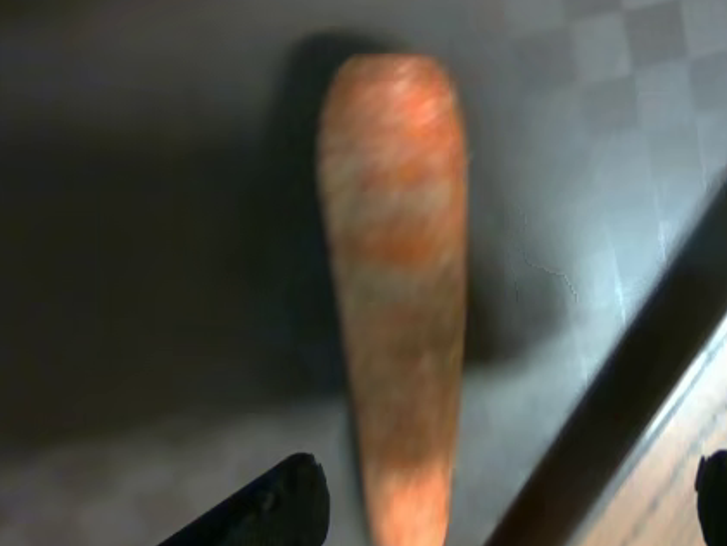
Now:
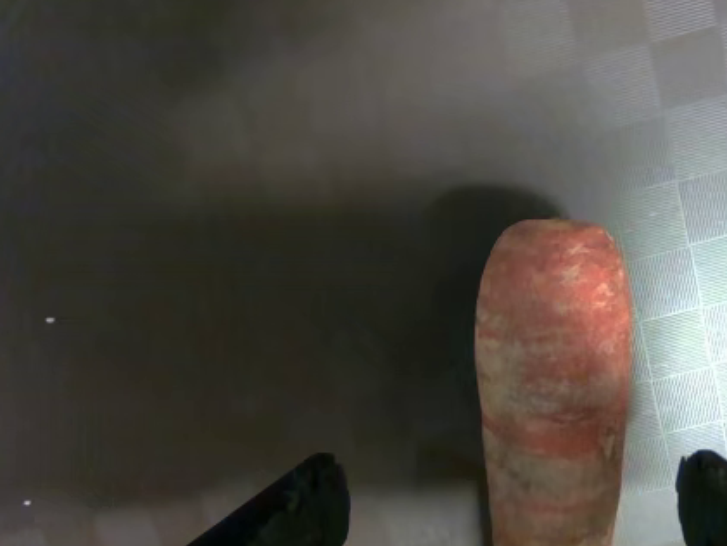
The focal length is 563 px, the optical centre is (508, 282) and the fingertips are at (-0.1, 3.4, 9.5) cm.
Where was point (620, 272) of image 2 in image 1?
[449, 96]
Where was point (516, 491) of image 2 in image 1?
[361, 307]
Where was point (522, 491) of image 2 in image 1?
[367, 305]
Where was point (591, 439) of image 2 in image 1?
[427, 249]
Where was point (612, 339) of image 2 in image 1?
[439, 154]
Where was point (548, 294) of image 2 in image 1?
[379, 107]
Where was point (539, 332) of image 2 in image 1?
[372, 142]
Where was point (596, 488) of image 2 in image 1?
[434, 299]
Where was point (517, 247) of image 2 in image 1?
[351, 71]
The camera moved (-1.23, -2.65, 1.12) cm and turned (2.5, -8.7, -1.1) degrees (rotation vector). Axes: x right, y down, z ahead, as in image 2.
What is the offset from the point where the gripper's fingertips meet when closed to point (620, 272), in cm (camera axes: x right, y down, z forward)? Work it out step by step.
Same point in image 1: (449, 96)
Lens distortion: small
Corrected for the turn = (449, 96) rotated by (-2.5, 8.7, 1.1) degrees = (538, 123)
Parallax in y = 123 - 272 = -149 px
Pixels from centre = 123 - 282 = -159 px
Depth = (focal length × move down - pixels from centre × move ahead) / parallax = (563 × (-2.65) - (-159) × 1.12) / (-149) = (-1491.95 - (-178.08)) / (-149) = -1313.87 / (-149) = 8.8 cm
Right of the camera = (x - centre x) × depth / focal length = (620 - 508) × 8.8 / 563 = 1.8 cm
Down from the camera = (y - centre y) × depth / focal length = (272 - 282) × 8.8 / 563 = -0.2 cm
Offset = (right, down, depth) - fingertips = (1.8, -0.2, 8.8) - (-0.1, 3.4, 9.5) = (1.9, -3.6, -0.7) cm
If I closed now, would that point be between the fingertips? no
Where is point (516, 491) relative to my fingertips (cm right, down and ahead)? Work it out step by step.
Same point in image 1: (361, 307)
Lens distortion: small
Corrected for the turn = (361, 307) rotated by (-2.5, 8.7, 1.1) degrees = (449, 329)
Parallax in y = 329 - 491 = -162 px
Pixels from centre = 329 - 282 = 47 px
Depth = (focal length × move down - pixels from centre × move ahead) / parallax = (563 × (-2.65) - 47 × 1.12) / (-162) = (-1491.95 - 52.64) / (-162) = -1544.59 / (-162) = 9.5 cm
Right of the camera = (x - centre x) × depth / focal length = (516 - 508) × 9.5 / 563 = 0.1 cm
Down from the camera = (y - centre y) × depth / focal length = (491 - 282) × 9.5 / 563 = 3.5 cm
Offset = (right, down, depth) - fingertips = (0.1, 3.5, 9.5) - (-0.1, 3.4, 9.5) = (0.2, 0.1, 0.0) cm
If I closed now, would that point be between the fingertips? yes
